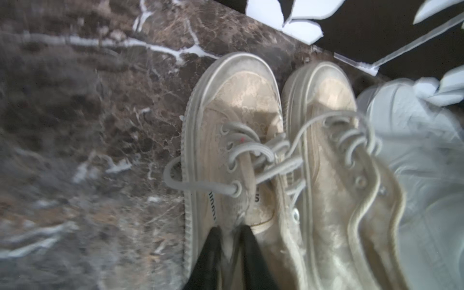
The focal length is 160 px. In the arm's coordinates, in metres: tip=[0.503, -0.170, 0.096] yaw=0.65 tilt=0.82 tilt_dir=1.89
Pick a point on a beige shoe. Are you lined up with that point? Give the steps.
Beige shoe: at (350, 201)
Going straight down, the gripper lands at: (227, 232)
Error right in the picture ≈ 0.097 m
Error up in the picture ≈ 0.014 m
Picture right, in the arm's axes = (cos(yaw), sin(yaw)) = (cos(0.65), sin(0.65)) = (0.796, 0.605)
Picture up, in the arm's axes = (-sin(yaw), cos(yaw)) = (-0.605, 0.796)
Move = error right · picture right + error up · picture up = 0.097 · (0.796, 0.605) + 0.014 · (-0.605, 0.796) = (0.069, 0.070) m
Goal = tip + move = (0.503, -0.170) + (0.069, 0.070) = (0.572, -0.100) m
Distance to move = √(0.069² + 0.070²) = 0.098 m
Lined up (within 0.02 m)? 0.098 ≥ 0.02, so no
